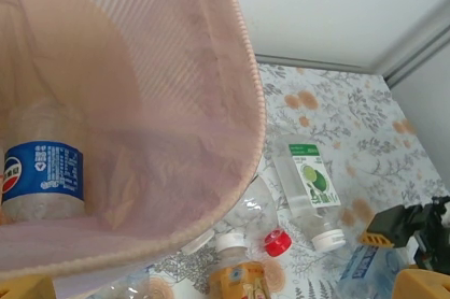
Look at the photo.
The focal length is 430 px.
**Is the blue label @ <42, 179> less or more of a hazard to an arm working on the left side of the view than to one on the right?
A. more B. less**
A.

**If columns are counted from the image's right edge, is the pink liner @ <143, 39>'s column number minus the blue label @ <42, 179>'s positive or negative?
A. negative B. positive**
A.

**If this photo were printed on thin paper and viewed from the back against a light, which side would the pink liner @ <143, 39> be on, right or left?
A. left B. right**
B.

